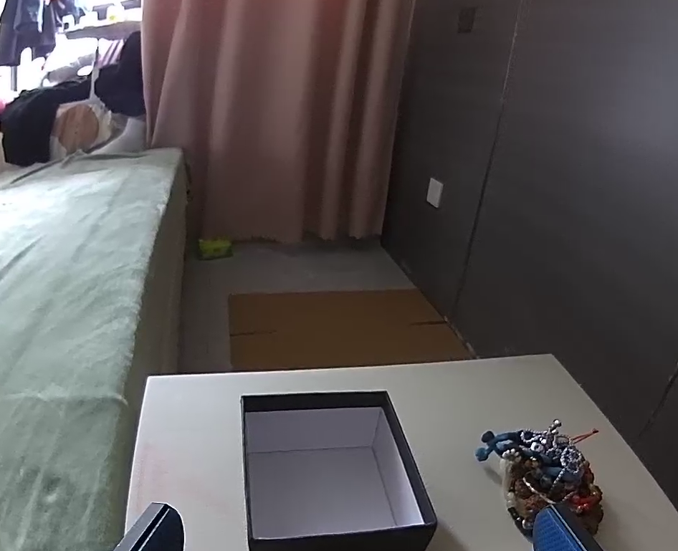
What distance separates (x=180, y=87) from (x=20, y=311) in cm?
116.8

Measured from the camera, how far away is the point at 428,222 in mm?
1484

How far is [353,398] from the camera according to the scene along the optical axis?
0.974ft

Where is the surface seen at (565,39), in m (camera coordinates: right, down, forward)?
(0.490, -0.576, 0.813)

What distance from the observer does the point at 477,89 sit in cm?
116.6

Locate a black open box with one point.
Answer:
[335,489]

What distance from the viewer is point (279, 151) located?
5.105 feet

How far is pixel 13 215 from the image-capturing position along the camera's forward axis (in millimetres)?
828

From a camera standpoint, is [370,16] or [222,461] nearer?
[222,461]

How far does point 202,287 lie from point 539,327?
1.056 m

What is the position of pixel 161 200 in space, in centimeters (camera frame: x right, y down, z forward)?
(-38.4, -17.8, 91.0)

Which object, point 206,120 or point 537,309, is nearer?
point 537,309

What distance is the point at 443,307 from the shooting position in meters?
1.387

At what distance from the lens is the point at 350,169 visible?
5.537ft

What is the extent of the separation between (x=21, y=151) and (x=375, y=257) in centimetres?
149.5

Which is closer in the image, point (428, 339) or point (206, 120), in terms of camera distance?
point (428, 339)

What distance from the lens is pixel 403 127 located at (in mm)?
1644

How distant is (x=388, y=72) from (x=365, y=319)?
0.945 meters
